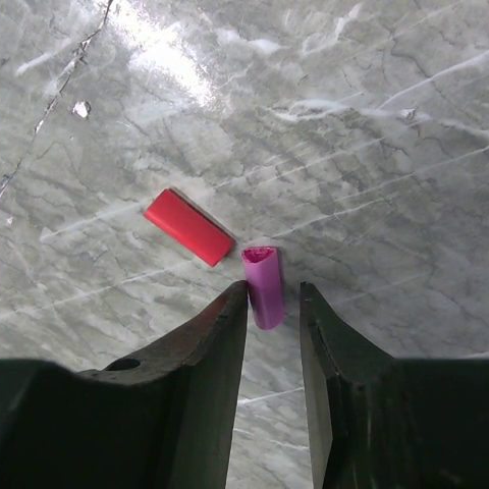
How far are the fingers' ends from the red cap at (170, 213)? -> 4.6 cm.
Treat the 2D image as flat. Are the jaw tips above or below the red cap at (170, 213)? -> Below.
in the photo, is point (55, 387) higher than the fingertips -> No.
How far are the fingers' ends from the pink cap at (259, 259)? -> 1.5 cm.
